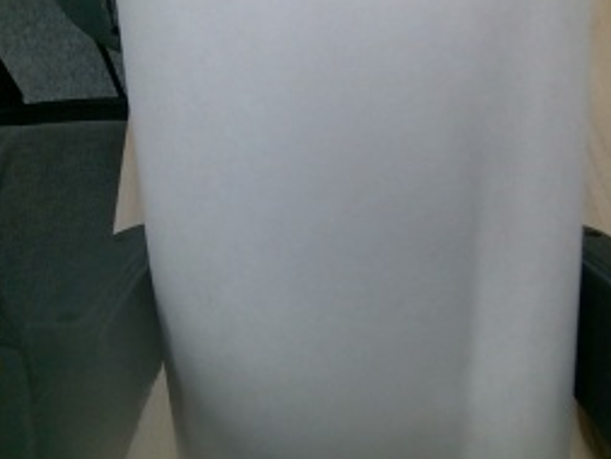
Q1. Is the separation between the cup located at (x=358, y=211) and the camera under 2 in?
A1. no

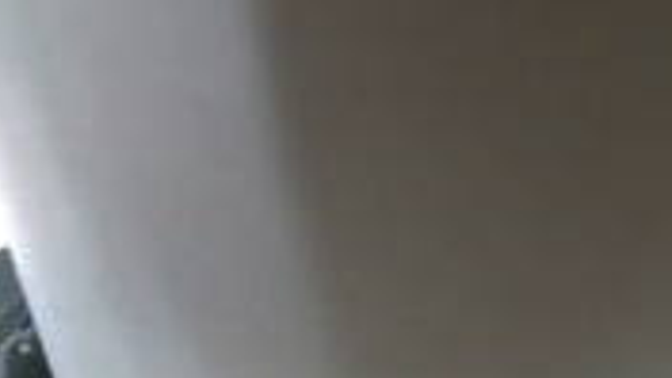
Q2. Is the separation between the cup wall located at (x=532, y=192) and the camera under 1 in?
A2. no

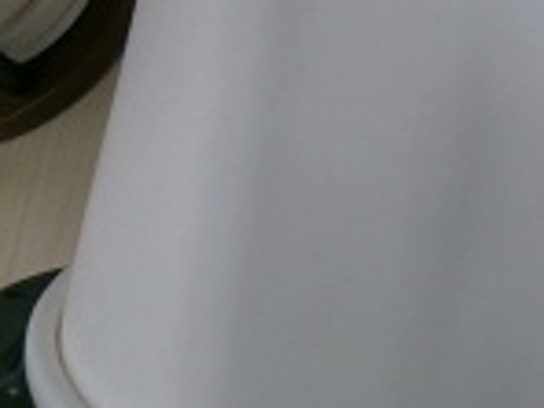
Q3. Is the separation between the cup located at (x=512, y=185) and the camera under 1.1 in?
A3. no

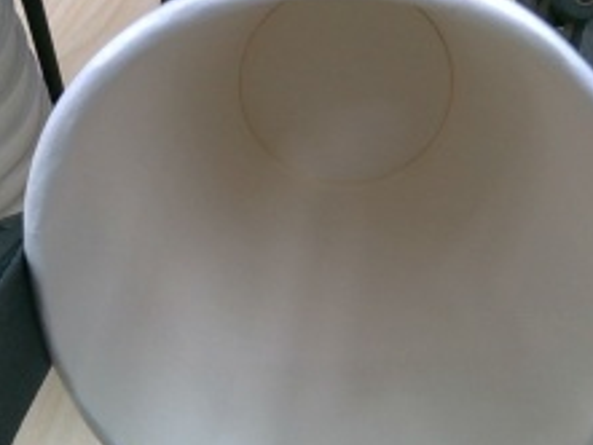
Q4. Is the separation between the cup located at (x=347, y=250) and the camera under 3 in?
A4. no

